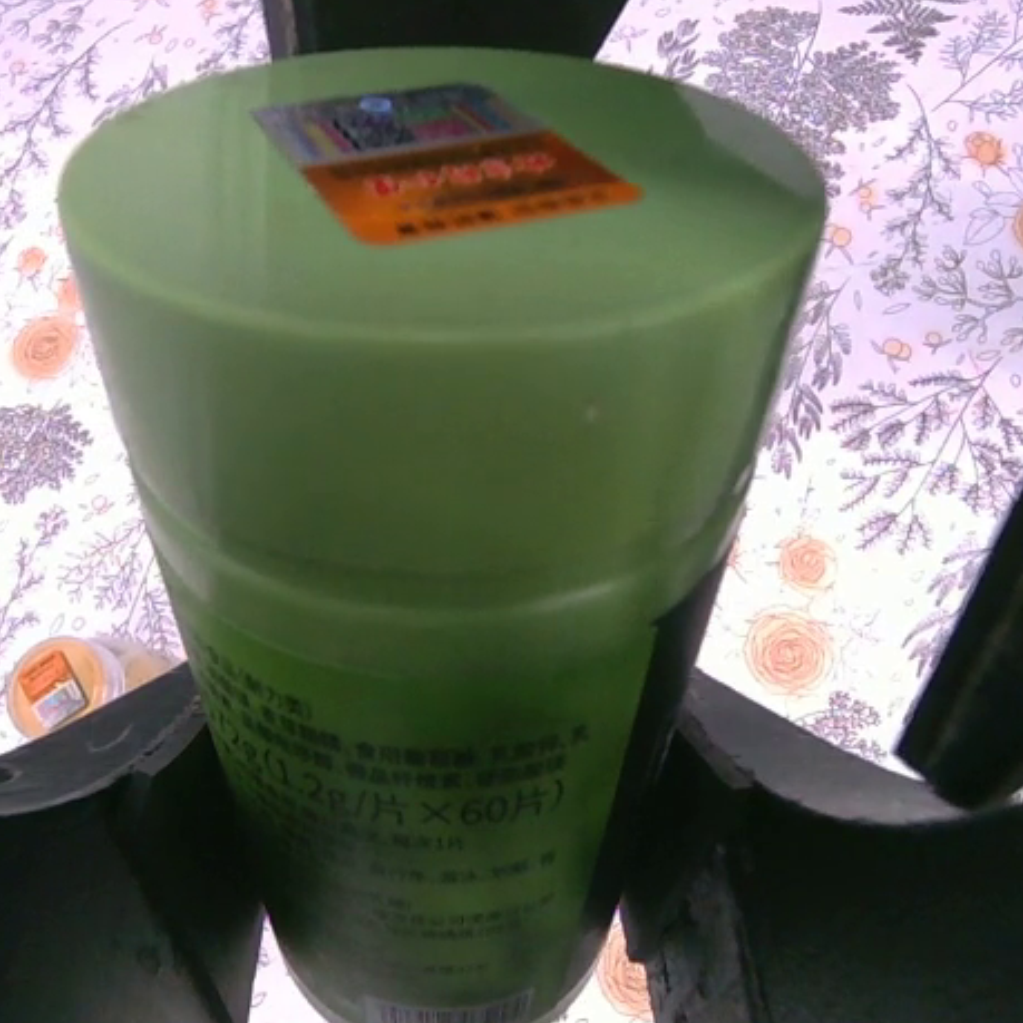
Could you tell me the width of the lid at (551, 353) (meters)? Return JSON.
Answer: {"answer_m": 0.04}
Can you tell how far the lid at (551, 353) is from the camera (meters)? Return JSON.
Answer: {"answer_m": 0.04}
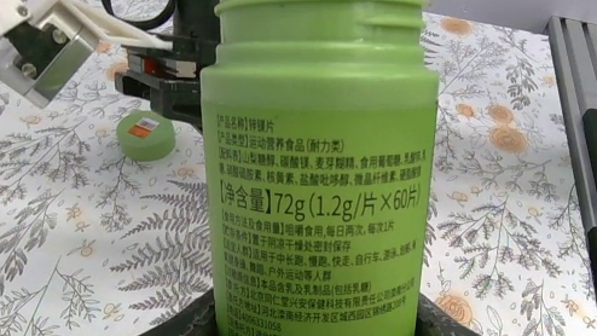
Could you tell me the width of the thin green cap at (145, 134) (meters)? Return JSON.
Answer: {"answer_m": 0.05}
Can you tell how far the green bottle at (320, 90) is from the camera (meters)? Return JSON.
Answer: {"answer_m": 0.08}
